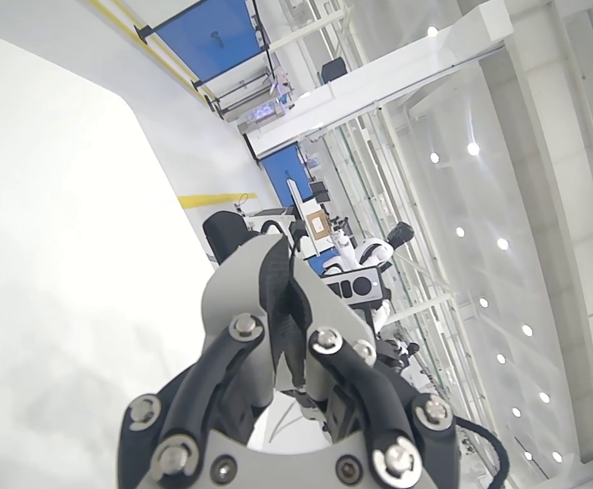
Q: How far away does the point at (393,125) sit from the point where this was shot? [meters]
A: 5.14
Q: How far away does the point at (416,118) sit from the point where this was shot? [meters]
A: 5.11
Q: How far away does the point at (388,253) sit from the point where this was shot? [meters]
A: 2.48
Q: How far away does the point at (562,356) sit from the point where this was shot? [meters]
A: 3.89
Q: How far away does the point at (282,305) sit from the point where this was shot? [meters]
A: 0.12
Q: How far away does the point at (550,149) sit from the point where this was shot? [meters]
A: 3.09
Q: What's the distance to the point at (362,193) from the camera position? [meters]
A: 5.71
